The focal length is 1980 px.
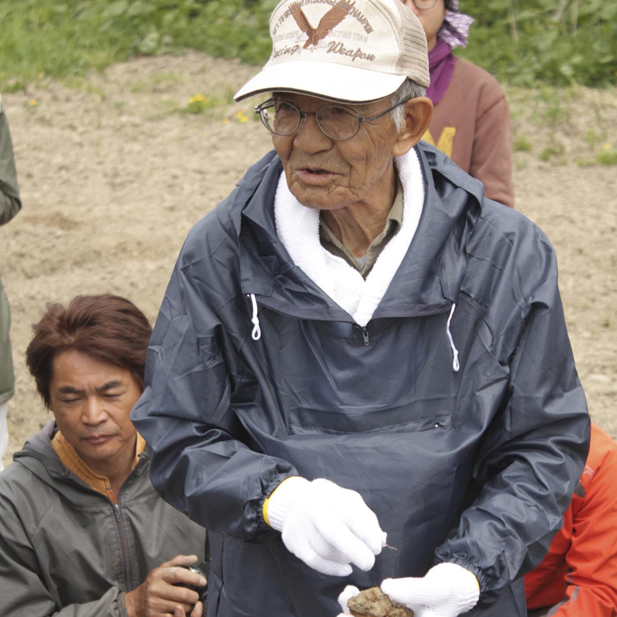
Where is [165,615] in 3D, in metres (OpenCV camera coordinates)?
(-0.36, 0.78, 5.02)

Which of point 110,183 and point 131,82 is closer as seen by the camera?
point 110,183

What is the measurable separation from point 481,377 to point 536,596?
81.4 inches

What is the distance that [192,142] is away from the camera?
14891 millimetres

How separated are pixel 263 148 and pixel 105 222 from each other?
6.48 ft

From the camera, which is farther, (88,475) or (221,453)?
(88,475)

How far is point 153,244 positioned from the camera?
40.2 feet

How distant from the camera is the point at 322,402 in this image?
376cm

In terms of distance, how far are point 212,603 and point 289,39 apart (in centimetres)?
122

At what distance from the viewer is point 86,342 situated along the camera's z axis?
5586 mm

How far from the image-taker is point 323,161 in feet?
12.5

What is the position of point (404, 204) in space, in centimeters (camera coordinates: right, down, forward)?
(19, -21, 398)

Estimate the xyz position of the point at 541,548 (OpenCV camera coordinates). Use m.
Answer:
(0.44, 0.45, 3.73)

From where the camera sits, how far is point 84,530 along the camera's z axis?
5.39 meters

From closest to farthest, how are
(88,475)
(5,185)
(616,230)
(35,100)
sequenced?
(88,475)
(5,185)
(616,230)
(35,100)

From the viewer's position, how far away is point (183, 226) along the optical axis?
12594 mm

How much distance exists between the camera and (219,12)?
1792 centimetres

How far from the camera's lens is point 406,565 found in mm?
3803

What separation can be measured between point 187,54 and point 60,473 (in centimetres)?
1239

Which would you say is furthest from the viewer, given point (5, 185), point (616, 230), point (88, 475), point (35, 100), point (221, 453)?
point (35, 100)

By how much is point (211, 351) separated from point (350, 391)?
0.28 m

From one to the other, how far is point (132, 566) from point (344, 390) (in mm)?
1864

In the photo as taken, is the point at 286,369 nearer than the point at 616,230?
Yes
